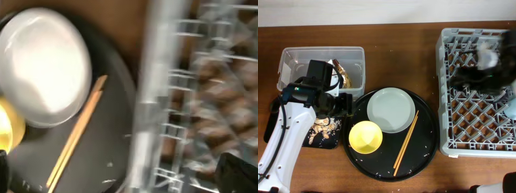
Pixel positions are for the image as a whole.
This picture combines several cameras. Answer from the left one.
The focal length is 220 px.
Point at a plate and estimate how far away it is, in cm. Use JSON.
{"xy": [43, 65], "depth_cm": 37.3}
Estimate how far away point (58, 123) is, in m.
0.373
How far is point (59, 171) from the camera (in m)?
0.396
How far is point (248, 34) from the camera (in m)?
0.247
